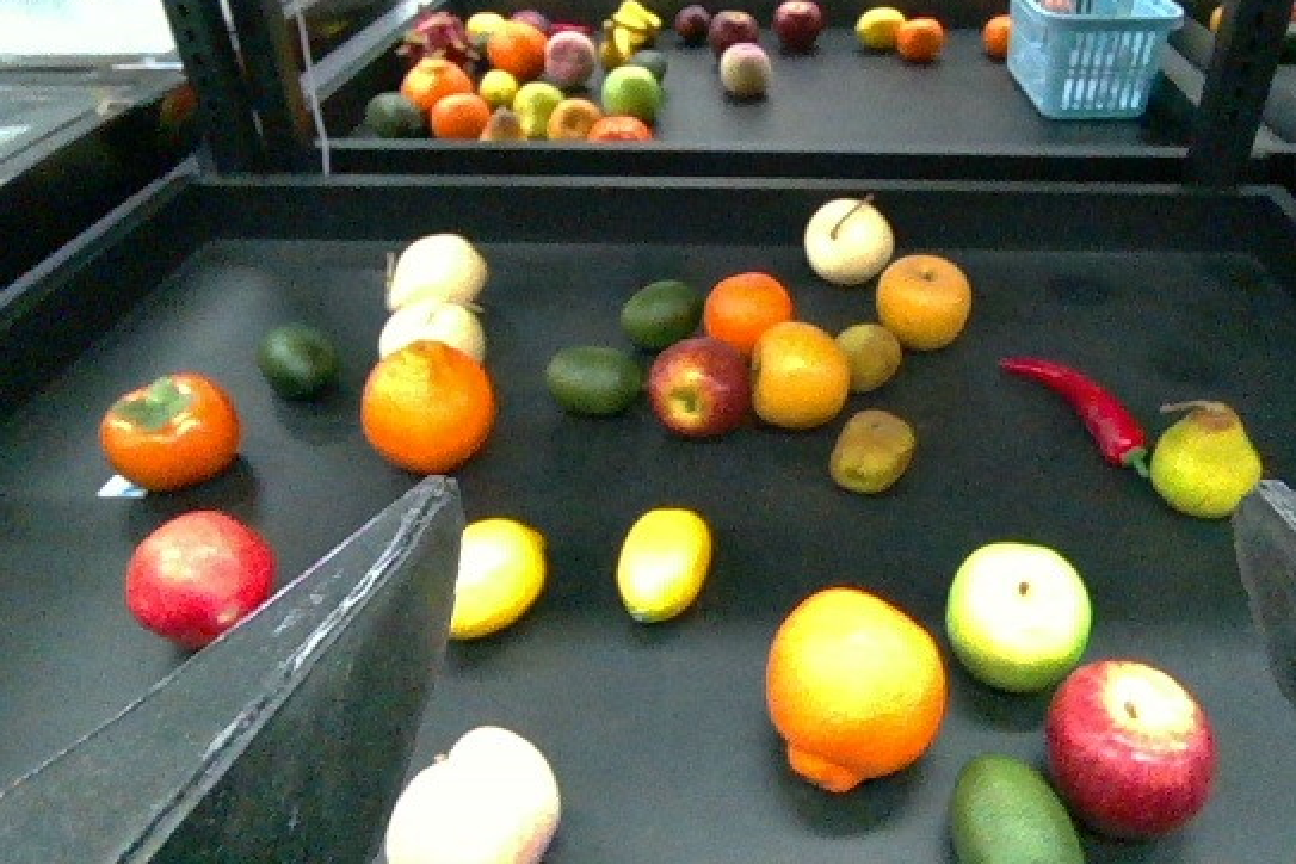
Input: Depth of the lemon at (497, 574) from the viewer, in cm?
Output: Roughly 59.5 cm from the viewpoint.
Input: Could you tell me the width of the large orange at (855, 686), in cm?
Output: Maybe 9.9 cm.
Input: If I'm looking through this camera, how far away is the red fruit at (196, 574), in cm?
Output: Maybe 56.3 cm.
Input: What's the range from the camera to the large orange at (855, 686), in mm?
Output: It's roughly 485 mm from the lens.
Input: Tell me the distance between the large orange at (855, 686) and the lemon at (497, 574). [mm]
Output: Around 242 mm, point to point.
